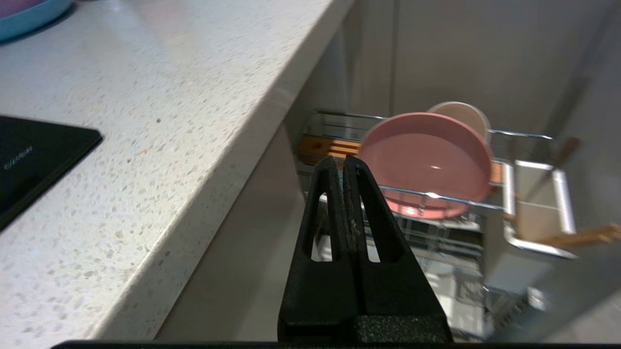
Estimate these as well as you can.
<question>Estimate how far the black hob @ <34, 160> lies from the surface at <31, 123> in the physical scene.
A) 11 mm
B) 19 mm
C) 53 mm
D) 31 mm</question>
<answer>C</answer>
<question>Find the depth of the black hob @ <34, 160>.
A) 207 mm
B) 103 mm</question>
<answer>A</answer>
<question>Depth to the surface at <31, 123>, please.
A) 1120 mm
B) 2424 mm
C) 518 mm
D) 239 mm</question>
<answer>D</answer>
